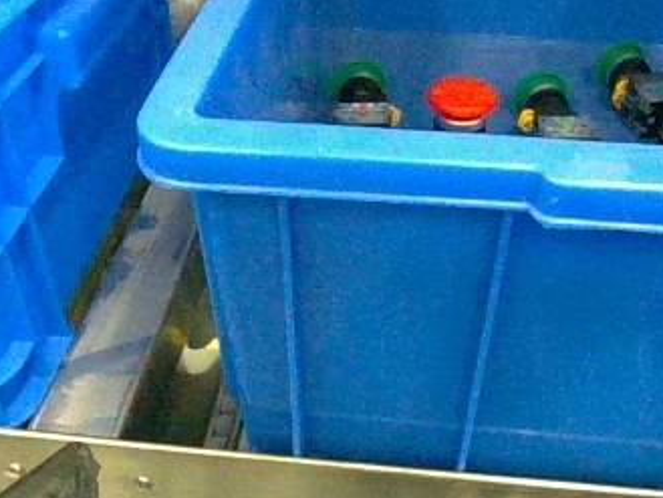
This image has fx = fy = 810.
Question: Is the surface at (661, 430) less than 60 centimeters away from where the picture was taken? Write 1 for yes and 0 for no.
Answer: 1

Question: Let me know the depth of the surface at (13, 279). A rough figure will do.
Answer: 33 centimeters

Question: i need the depth for the surface at (528, 351)
A rough figure will do.
Answer: 27 centimeters

Question: Looking at this photo, is the surface at (150, 226) or the surface at (448, 244) farther from where the picture was taken?
Answer: The surface at (150, 226)

Question: Could you check which is nearer to the camera, the surface at (61, 33) or the surface at (341, 347)?
Answer: The surface at (341, 347)

Question: The surface at (13, 279) to the surface at (61, 33), how far? A rough figure will do.
Answer: 10 centimeters

